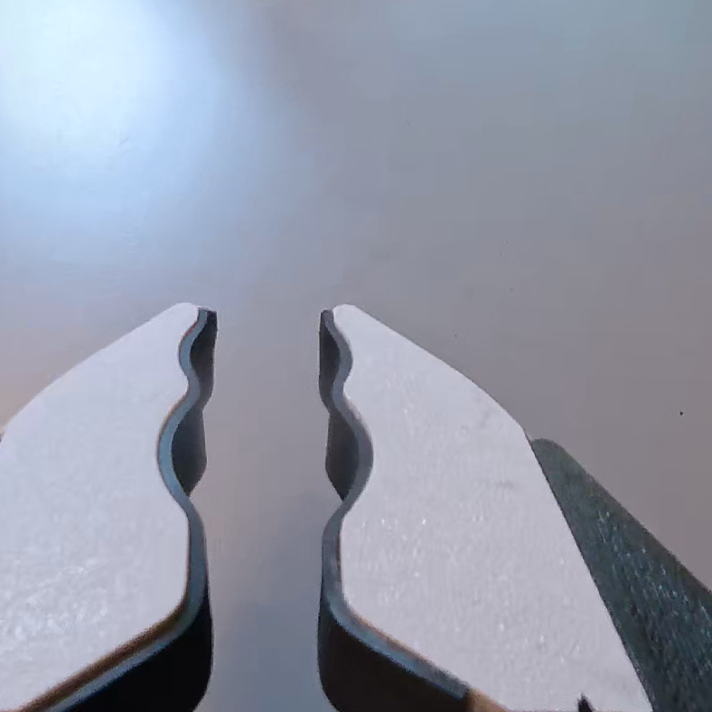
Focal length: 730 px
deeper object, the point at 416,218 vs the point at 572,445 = point at 416,218
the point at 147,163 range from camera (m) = 0.229
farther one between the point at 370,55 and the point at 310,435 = point at 370,55
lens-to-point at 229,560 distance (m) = 0.174
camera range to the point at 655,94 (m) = 0.256
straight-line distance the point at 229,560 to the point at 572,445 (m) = 0.092
